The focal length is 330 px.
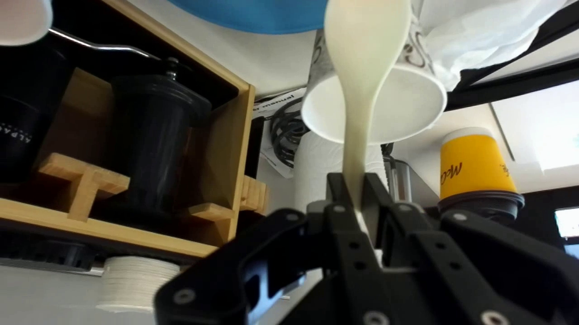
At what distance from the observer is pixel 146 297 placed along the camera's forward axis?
10.45 inches

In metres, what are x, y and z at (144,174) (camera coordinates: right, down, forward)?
(-0.135, 0.009, 0.305)

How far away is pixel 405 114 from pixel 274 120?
0.23 metres

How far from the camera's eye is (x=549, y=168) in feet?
1.66

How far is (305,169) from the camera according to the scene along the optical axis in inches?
14.35

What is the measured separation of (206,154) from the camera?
380 millimetres

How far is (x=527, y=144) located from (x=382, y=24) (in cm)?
41.5

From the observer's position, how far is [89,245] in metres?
0.24

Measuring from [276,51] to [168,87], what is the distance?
10.9 cm

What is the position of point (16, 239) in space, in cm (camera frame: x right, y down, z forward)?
(-18.0, 5.0, 21.8)

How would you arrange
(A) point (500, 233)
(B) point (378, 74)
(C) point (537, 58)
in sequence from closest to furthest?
1. (A) point (500, 233)
2. (B) point (378, 74)
3. (C) point (537, 58)

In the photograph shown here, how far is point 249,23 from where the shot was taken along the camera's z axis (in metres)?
0.22

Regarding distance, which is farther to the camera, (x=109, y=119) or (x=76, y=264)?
(x=109, y=119)

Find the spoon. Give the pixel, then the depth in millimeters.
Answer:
[362, 76], 143 millimeters

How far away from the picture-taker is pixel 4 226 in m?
0.20

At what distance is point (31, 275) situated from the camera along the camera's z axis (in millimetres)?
329

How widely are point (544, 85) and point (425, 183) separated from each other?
0.30 m
